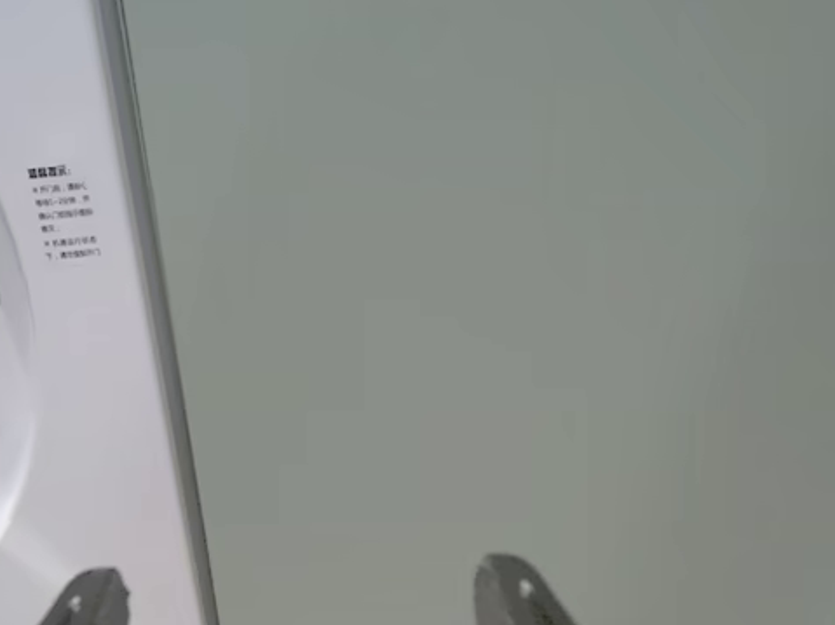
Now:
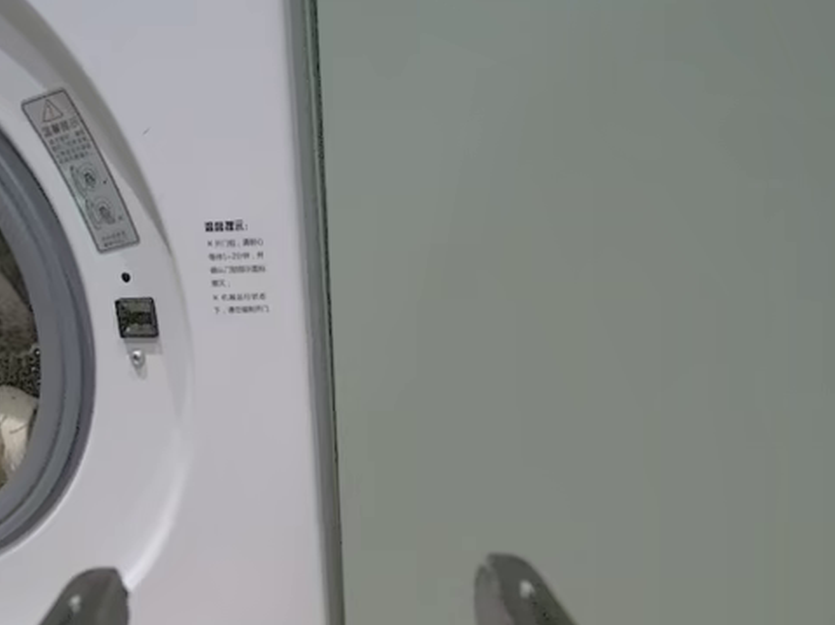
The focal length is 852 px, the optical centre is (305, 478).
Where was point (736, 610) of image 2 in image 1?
[559, 507]
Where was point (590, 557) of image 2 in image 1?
[426, 470]
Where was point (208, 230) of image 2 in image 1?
[32, 177]
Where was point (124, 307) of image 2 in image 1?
out of view
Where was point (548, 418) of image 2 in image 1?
[374, 341]
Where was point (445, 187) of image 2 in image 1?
[256, 125]
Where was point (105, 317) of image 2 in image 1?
out of view
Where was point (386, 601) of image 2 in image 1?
[244, 530]
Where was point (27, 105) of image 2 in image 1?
out of view
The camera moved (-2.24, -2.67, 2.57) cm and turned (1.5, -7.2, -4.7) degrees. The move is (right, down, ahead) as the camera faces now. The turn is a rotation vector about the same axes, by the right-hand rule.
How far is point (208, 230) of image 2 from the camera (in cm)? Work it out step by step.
Match in image 1: (32, 177)
Lens distortion: small
Corrected for the turn = (32, 177) rotated by (-1.5, 7.2, 4.7) degrees = (171, 194)
Shift in x = 171 - 208 = -37 px
Pixels from centre = 171 - 305 = -134 px
Depth = (focal length * move right - pixels from centre * move ahead) / shift = (852 * (-2.24) - (-134) * 2.57) / (-37) = (-1908.48 - (-344.38)) / (-37) = -1564.1 / (-37) = 42.3 cm
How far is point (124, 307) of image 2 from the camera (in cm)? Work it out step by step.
Match in image 1: out of view, so can't triangulate
Estimated depth ~ 46.2 cm
